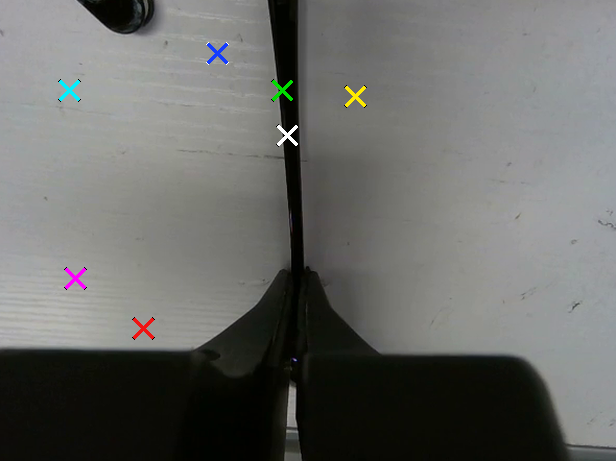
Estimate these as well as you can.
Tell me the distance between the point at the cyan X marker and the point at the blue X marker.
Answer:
4.2cm
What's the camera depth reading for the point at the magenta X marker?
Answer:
15.3cm
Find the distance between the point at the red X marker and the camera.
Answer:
16.9cm
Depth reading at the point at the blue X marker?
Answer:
10.4cm
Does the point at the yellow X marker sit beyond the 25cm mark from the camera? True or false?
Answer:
false
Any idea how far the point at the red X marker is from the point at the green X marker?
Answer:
11.5cm
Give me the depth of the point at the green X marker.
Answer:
10.8cm
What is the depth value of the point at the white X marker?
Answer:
11.6cm
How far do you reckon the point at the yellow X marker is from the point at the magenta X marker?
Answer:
12.1cm
